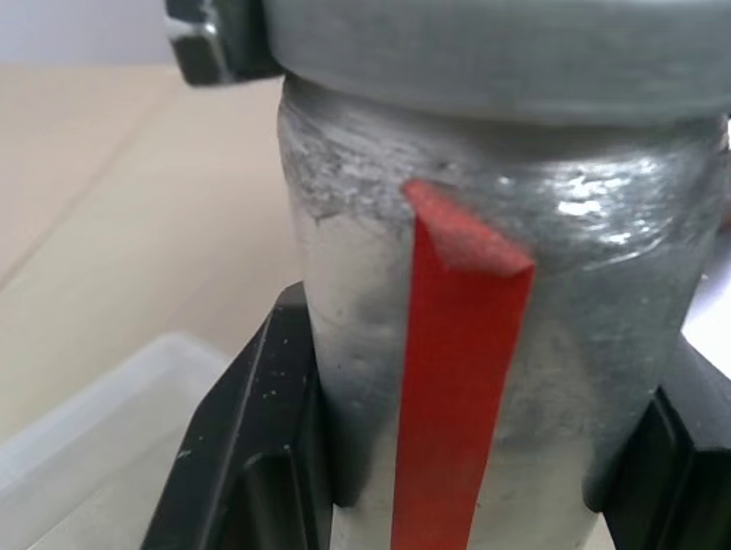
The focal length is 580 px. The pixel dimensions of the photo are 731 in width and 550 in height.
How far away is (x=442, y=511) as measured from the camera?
6.8 cm

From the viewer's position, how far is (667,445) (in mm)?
60

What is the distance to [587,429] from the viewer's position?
0.061 m

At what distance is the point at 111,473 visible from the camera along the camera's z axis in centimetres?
22.5

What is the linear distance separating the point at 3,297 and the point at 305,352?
1.027 ft

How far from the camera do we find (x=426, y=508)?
0.068 meters

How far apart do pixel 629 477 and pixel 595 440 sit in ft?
0.036

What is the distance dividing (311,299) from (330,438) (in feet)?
0.068

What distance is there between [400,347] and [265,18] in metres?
0.035

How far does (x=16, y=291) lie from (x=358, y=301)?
1.072ft

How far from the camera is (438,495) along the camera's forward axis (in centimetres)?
6.6

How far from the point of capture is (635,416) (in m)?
0.064

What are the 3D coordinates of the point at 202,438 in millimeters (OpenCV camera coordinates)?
(-17, 17, 62)

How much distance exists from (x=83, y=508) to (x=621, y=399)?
0.708ft

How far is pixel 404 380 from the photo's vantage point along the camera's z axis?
0.058m

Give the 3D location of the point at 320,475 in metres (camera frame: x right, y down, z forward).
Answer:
(-0.005, 0.024, 0.069)

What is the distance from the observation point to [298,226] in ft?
0.197

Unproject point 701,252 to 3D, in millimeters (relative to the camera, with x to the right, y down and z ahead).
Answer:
(34, -2, 55)
